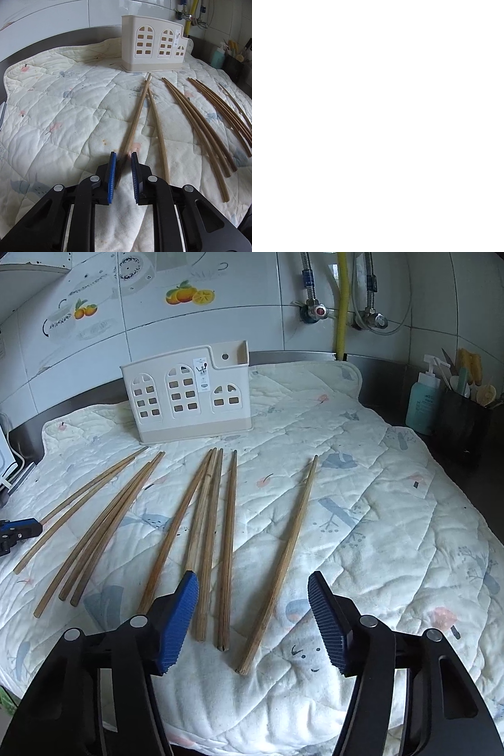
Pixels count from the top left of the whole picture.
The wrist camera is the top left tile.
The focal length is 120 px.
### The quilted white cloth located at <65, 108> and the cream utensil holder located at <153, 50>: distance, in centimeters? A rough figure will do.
~23 cm

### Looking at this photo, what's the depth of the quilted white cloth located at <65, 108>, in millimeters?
~180 mm

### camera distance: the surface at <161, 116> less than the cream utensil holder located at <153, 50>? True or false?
true

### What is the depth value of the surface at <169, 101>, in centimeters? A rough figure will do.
~20 cm

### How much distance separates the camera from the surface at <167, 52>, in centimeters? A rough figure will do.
~26 cm

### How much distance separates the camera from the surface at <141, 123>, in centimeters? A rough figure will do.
~16 cm

